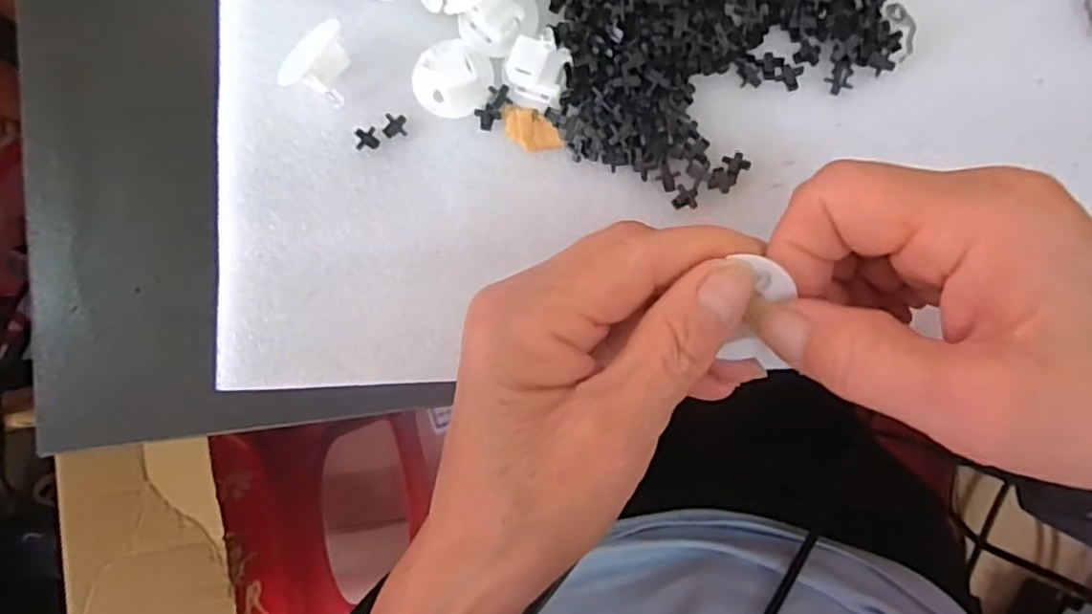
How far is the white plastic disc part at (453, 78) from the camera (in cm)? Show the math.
Endpoints: (411, 78), (495, 78)
True size ≈ 3.4 cm
Size in the image = 495 - 411 = 84 px
Focal length ≈ 660 px
Depth = focal length · true size / size in the image = 660 · 3.4 / 84 = 26.7 cm
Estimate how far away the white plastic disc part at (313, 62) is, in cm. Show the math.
Endpoints: (335, 18), (335, 106)
True size ≈ 3.5 cm
Size in the image = 106 - 18 = 88 px
Depth = focal length · true size / size in the image = 660 · 3.5 / 88 = 26.2 cm
